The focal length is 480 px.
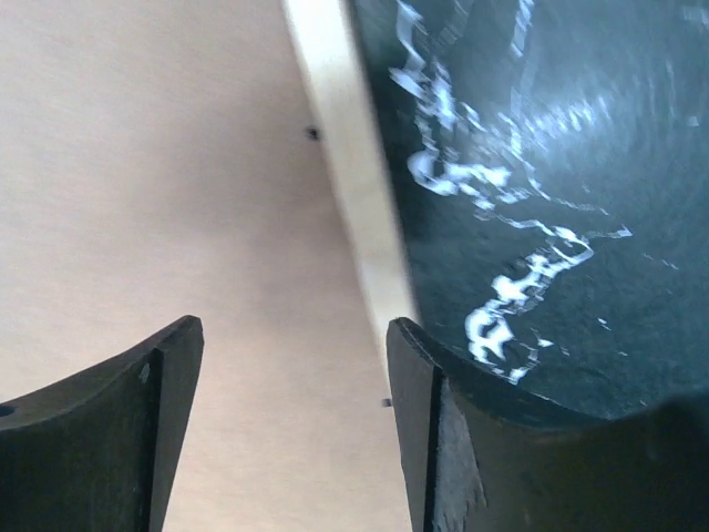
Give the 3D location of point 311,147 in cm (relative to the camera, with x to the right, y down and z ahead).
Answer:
(-1.5, -4.1, 16.6)

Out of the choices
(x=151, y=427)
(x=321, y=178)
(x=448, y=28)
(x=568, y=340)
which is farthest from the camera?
(x=568, y=340)

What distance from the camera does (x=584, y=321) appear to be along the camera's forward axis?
192mm

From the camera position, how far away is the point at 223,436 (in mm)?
251

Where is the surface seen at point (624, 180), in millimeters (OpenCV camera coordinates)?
(87, -28, 162)

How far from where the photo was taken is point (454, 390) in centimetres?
8.7

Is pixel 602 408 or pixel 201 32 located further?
pixel 602 408

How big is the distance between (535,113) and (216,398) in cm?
18.9

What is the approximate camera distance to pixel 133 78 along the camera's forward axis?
159mm

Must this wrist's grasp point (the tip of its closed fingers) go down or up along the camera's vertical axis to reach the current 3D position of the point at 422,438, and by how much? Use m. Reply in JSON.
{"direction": "down", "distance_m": 0.019}

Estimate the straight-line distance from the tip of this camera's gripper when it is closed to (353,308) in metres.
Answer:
0.055

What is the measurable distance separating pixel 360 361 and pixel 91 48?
0.159 metres

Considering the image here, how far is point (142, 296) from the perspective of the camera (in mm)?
208

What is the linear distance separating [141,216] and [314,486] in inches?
6.86

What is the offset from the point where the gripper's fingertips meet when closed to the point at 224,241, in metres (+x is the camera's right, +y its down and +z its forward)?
(-0.032, -0.029, 0.041)

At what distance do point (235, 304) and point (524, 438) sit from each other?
16.4 centimetres

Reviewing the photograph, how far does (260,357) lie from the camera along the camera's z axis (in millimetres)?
219

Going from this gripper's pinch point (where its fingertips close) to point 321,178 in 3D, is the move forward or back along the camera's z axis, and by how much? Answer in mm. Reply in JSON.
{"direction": "forward", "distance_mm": 23}

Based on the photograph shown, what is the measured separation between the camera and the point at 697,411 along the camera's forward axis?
0.037 m

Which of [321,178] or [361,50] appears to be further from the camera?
[321,178]

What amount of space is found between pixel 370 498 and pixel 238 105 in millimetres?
215

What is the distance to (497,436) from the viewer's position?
64mm

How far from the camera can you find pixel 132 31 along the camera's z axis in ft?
0.496

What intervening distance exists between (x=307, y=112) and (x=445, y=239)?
0.067m

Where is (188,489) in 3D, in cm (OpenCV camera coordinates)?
(-10.0, 13.5, 28.0)

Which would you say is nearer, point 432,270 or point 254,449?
point 432,270

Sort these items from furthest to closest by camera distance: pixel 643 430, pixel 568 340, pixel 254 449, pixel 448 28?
1. pixel 254 449
2. pixel 568 340
3. pixel 448 28
4. pixel 643 430
